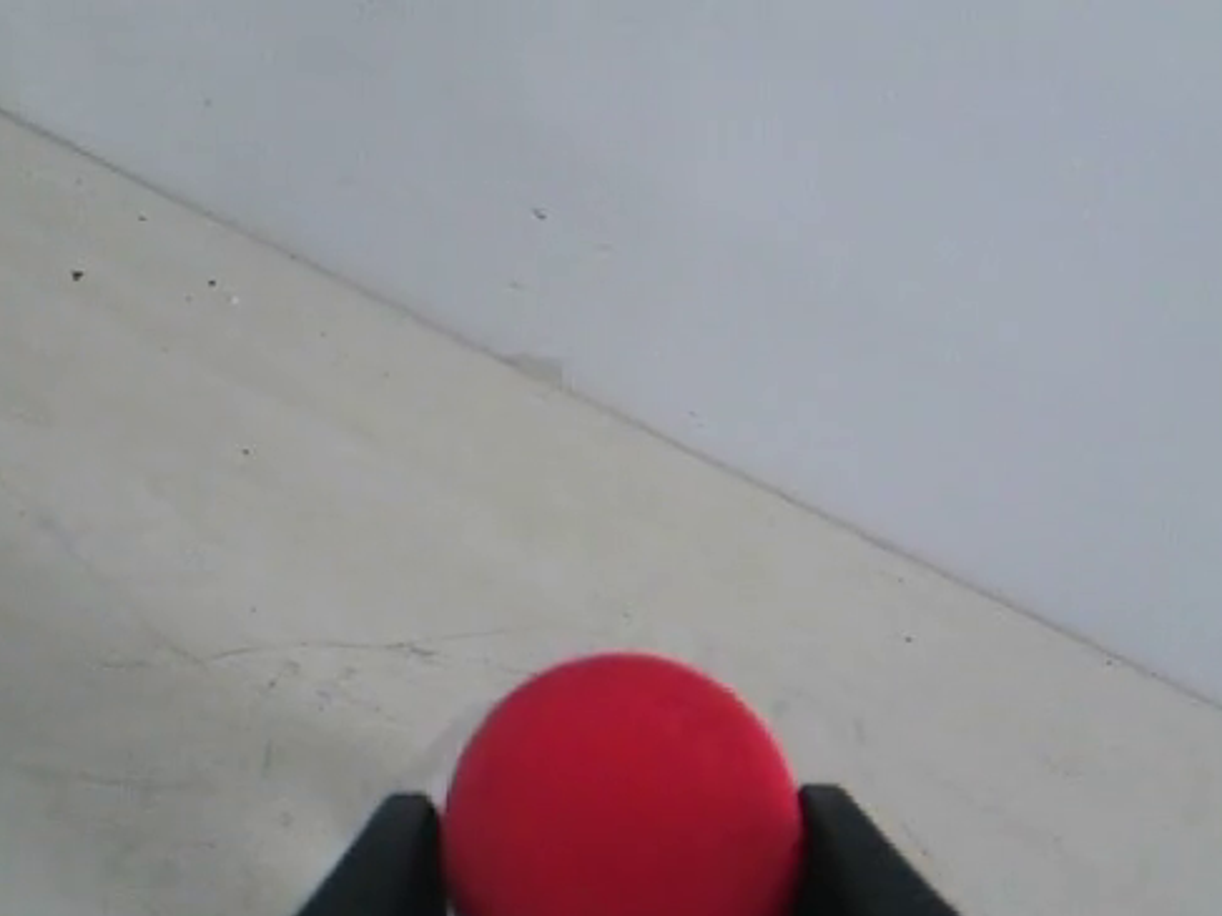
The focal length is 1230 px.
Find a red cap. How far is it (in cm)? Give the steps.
Location: (621, 814)
Endpoints: (445, 840), (799, 840)
Apparent span = 799 − 445 = 354 px
Physical span ≈ 3.0 cm
Distance from the camera = focal length × physical span / apparent span = 1230 × 3.0 / 354 = 10.4 cm
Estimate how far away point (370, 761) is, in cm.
34.2
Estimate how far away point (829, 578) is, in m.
0.41
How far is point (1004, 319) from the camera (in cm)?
34.8
